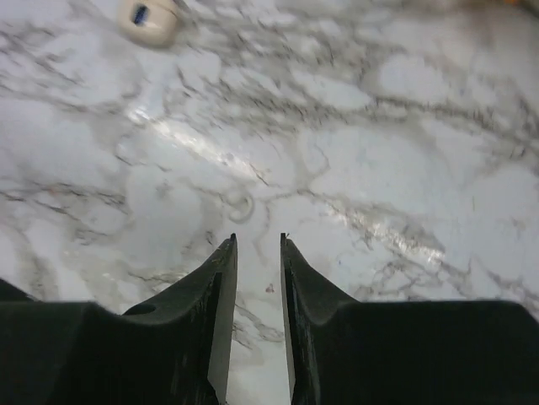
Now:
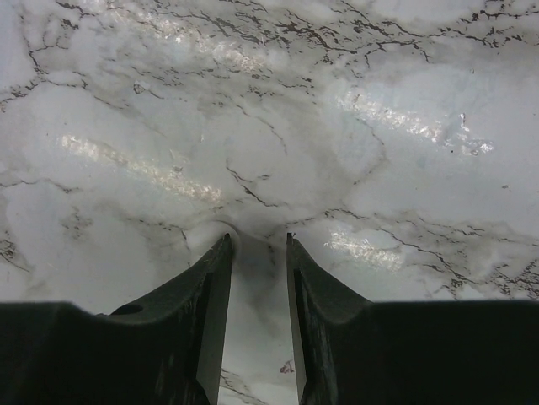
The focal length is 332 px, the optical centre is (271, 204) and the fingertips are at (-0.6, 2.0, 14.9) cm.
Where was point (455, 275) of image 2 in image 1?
[366, 231]
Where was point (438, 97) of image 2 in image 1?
[352, 140]
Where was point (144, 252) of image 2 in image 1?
[198, 207]
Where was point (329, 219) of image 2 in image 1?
[300, 195]
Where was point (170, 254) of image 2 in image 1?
[212, 209]
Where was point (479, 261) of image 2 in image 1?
[379, 224]
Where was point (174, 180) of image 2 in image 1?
[220, 167]
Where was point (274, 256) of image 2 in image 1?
[269, 214]
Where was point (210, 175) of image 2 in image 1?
[240, 166]
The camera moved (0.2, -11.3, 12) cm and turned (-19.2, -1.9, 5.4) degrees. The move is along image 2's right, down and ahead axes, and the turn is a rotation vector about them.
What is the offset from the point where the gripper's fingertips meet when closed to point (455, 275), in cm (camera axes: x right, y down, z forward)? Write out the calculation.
Match in image 1: (366, 231)
Lens distortion: small
Corrected for the turn = (366, 231) rotated by (19.2, 1.9, -5.4) degrees = (378, 107)
Disparity in y = 107 - 275 = -168 px
Pixels from centre = 107 - 204 = -97 px
Depth = (focal length * move down - pixels from centre * move ahead) / disparity = (332 * (-11.3) - (-97) * 12) / (-168) = (-3751.6 - (-1164)) / (-168) = -2587.6 / (-168) = 15.4 cm
Right of the camera = (x - centre x) * depth / focal length = (455 - 271) * 15.4 / 332 = 8.5 cm
Down from the camera = (y - centre y) * depth / focal length = (275 - 204) * 15.4 / 332 = 3.3 cm
From the fingertips = (right, down, depth) - fingertips = (8.5, 3.3, 15.4) - (-0.6, 2.0, 14.9) = (9.1, 1.3, 0.5) cm
Between the fingers? no
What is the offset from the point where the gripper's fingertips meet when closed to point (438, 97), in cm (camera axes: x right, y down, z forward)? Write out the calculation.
Match in image 1: (352, 140)
Lens distortion: small
Corrected for the turn = (352, 140) rotated by (19.2, 1.9, -5.4) degrees = (363, 1)
Disparity in y = 1 - 97 = -96 px
Pixels from centre = 1 - 204 = -203 px
Depth = (focal length * move down - pixels from centre * move ahead) / disparity = (332 * (-11.3) - (-203) * 12) / (-96) = (-3751.6 - (-2436)) / (-96) = -1315.6 / (-96) = 13.7 cm
Right of the camera = (x - centre x) * depth / focal length = (438 - 271) * 13.7 / 332 = 6.9 cm
Down from the camera = (y - centre y) * depth / focal length = (97 - 204) * 13.7 / 332 = -4.4 cm
From the fingertips = (right, down, depth) - fingertips = (6.9, -4.4, 13.7) - (-0.6, 2.0, 14.9) = (7.5, -6.4, -1.2) cm
Between the fingers? no
